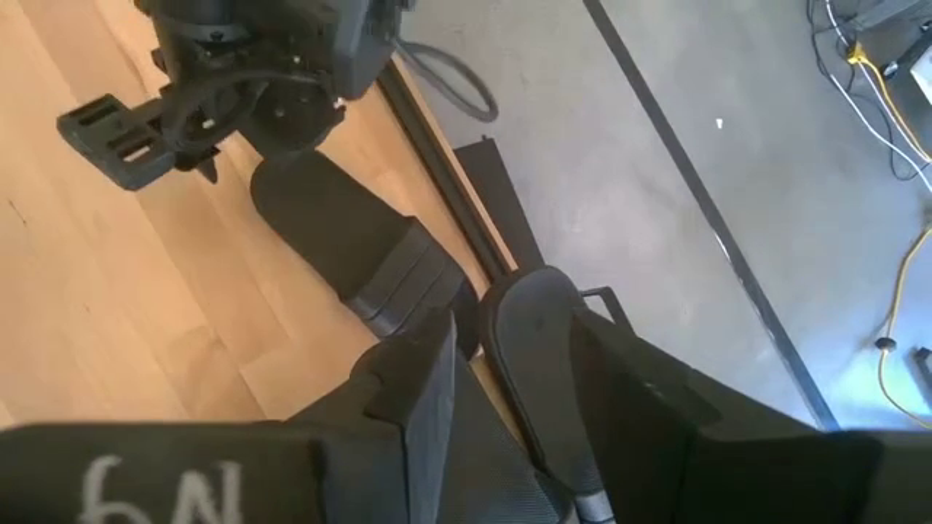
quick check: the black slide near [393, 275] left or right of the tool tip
left
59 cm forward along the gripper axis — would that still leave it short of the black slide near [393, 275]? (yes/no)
no
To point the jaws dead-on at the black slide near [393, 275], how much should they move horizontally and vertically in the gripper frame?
left 7.2 cm and down 10.2 cm
